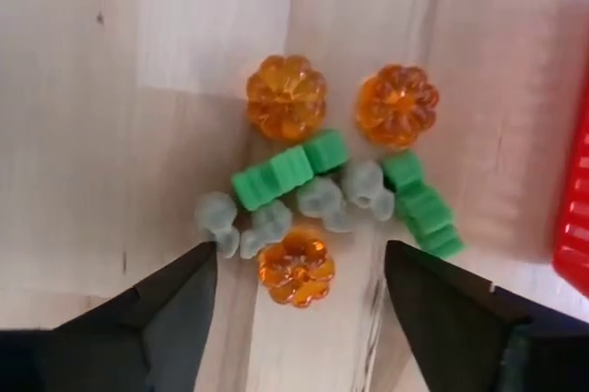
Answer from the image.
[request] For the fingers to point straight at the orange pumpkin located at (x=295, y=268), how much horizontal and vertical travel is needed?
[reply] 0.4 cm left, 0.5 cm down
